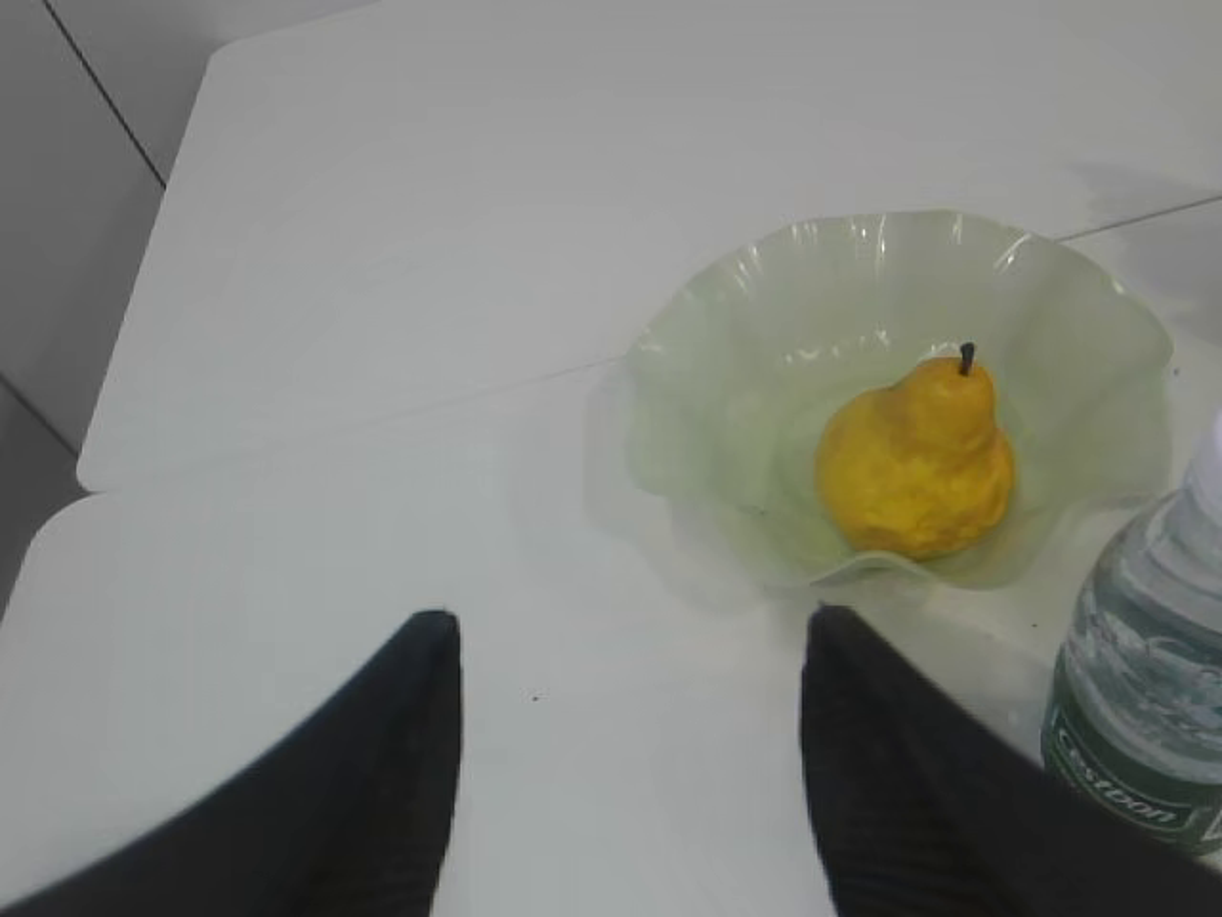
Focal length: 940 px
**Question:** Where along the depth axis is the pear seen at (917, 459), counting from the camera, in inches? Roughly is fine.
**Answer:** About 13 in

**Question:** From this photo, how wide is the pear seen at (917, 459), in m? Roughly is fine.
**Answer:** About 0.07 m

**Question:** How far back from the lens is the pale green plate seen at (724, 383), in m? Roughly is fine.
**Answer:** About 0.45 m

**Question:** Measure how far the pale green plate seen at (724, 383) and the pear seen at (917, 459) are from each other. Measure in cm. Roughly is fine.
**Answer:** About 13 cm

